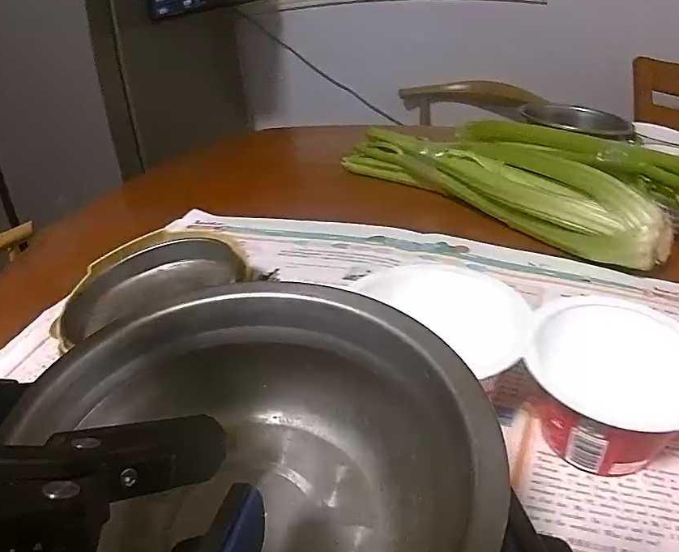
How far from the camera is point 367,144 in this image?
611 mm

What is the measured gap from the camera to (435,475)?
11.8 centimetres

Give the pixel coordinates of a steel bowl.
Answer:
[331, 399]

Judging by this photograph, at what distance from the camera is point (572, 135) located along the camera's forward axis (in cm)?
49.3

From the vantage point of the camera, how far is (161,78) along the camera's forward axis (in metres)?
1.120

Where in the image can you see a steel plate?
(151, 276)

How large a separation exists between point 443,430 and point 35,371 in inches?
13.71

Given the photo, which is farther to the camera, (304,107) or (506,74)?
(304,107)

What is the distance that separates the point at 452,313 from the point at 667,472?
0.154m

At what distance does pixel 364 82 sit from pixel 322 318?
4.729ft

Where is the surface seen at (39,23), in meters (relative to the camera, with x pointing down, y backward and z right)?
(-0.599, -0.864, -0.668)

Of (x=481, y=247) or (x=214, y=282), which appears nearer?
(x=214, y=282)

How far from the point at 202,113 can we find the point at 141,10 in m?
0.383

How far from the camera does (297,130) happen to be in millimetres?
860

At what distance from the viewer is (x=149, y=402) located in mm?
156

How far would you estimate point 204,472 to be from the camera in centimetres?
12.7

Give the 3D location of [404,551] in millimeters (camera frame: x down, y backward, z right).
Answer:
(71, -115, 17)

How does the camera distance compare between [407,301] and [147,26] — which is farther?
[147,26]

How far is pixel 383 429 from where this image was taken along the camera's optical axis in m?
0.141
